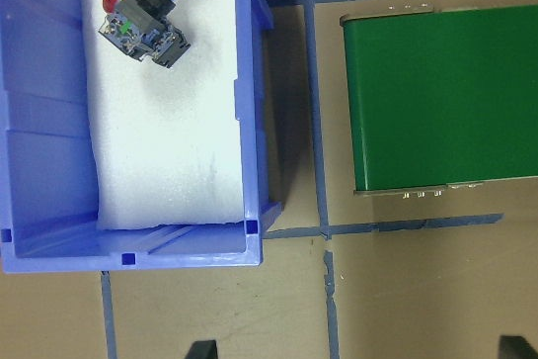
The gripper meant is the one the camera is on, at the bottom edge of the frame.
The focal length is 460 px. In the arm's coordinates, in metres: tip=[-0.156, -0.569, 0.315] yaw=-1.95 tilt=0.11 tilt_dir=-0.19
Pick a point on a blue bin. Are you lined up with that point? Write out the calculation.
Blue bin: at (49, 190)
Spot straight below the gripper: (339, 237)
Gap right in the picture ≈ -0.250 m
Gap up in the picture ≈ 0.057 m
Picture right, in the arm's axes = (cos(yaw), sin(yaw)) = (cos(-1.95), sin(-1.95)) = (-0.370, -0.929)
Picture up, in the arm's axes = (-sin(yaw), cos(yaw)) = (0.929, -0.370)
Move = gap right × picture right + gap up × picture up = -0.250 × (-0.370, -0.929) + 0.057 × (0.929, -0.370) = (0.145, 0.211) m
Target = tip + move = (-0.156, -0.569) + (0.145, 0.211) = (-0.011, -0.358) m
Distance to move = √(0.145² + 0.211²) = 0.256 m
Lined up (within 0.02 m)? 0.256 ≥ 0.02, so no
